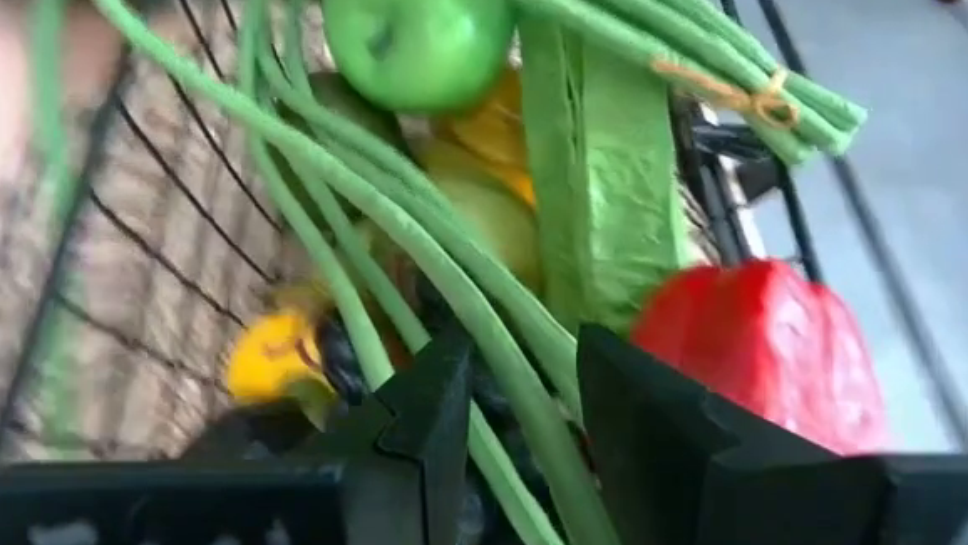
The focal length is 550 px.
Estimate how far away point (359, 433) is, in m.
0.063
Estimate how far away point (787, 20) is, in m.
1.986
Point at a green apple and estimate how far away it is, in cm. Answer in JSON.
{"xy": [419, 25], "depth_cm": 19.3}
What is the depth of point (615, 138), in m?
0.186
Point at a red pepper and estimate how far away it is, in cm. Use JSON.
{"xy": [754, 329], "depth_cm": 13.9}
